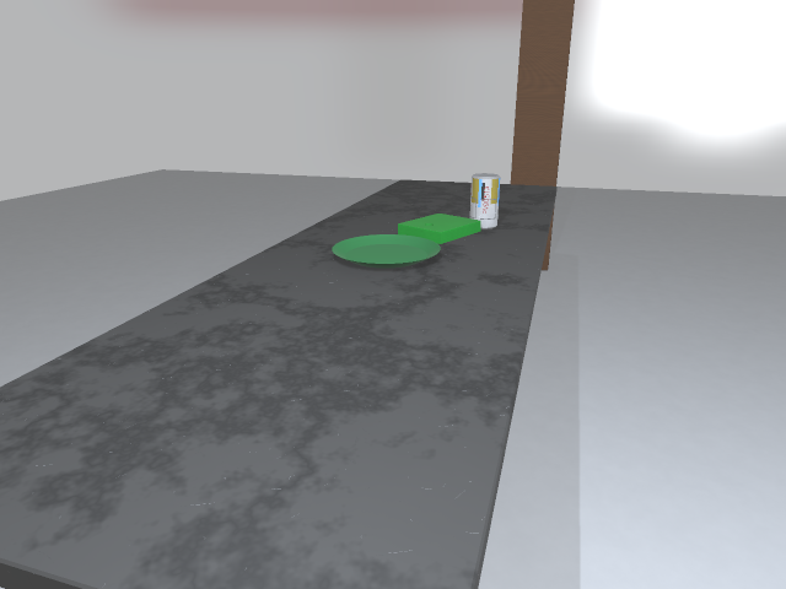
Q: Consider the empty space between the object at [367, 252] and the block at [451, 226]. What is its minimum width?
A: 0.041 m
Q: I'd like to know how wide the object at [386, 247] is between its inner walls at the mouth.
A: 0.209 m
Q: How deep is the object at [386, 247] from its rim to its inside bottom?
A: 0.014 m
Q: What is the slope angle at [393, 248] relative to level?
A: 2 deg
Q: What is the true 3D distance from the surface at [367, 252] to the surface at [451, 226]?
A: 0.222 m
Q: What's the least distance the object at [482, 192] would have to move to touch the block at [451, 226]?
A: 0.013 m
